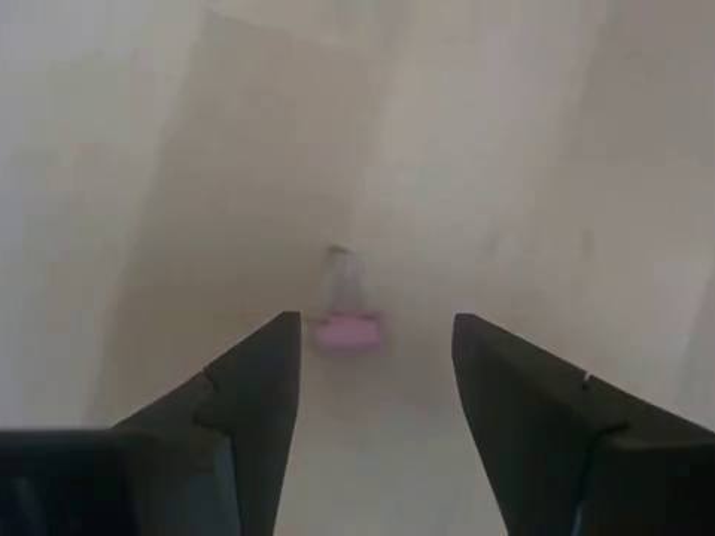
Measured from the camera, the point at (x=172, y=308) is 11 centimeters away.
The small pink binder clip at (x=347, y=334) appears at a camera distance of 12 centimeters.
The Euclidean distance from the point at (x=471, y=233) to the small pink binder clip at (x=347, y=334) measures 4 centimeters.
